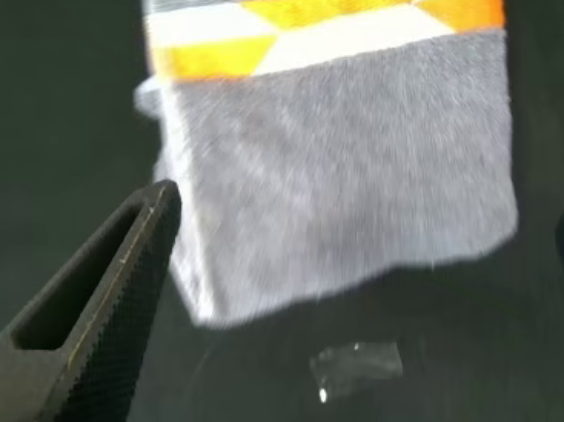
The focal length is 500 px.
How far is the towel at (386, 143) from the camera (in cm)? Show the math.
True size ≈ 21.6 cm
Endpoints: (158, 158), (511, 135)
Apparent size = √((511 − 158)² + (158 − 135)²) = 354 px
Depth = focal length × true size ÷ apparent size = 500 × 21.6 ÷ 354 = 30.5 cm
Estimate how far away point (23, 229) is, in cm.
31.9
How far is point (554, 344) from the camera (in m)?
0.328
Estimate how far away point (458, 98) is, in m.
0.289
